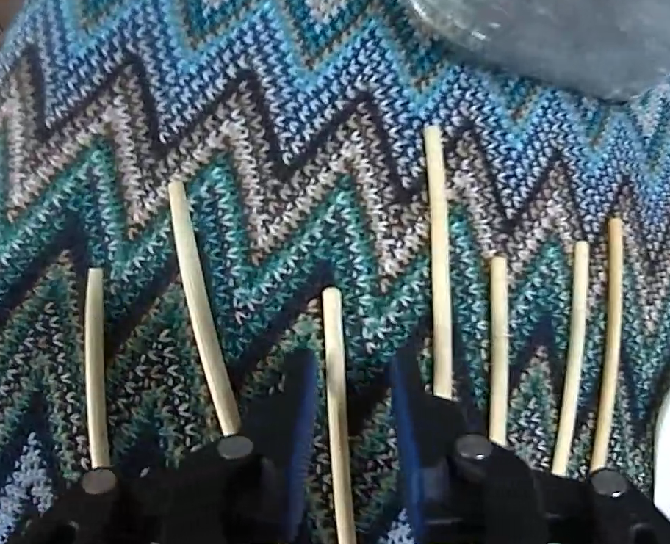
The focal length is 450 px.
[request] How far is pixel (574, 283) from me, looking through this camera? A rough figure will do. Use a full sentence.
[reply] The depth at pixel (574, 283) is 16 centimetres.
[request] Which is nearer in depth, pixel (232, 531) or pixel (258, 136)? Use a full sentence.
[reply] Of the two, pixel (232, 531) and pixel (258, 136), the one nearest the camera is pixel (232, 531).
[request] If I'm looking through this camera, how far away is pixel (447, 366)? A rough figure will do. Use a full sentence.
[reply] Pixel (447, 366) sits 14 centimetres from the camera.
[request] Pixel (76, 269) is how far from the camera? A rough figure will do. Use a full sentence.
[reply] The camera's distance to pixel (76, 269) comes out to 13 centimetres.
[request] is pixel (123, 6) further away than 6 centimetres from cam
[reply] yes
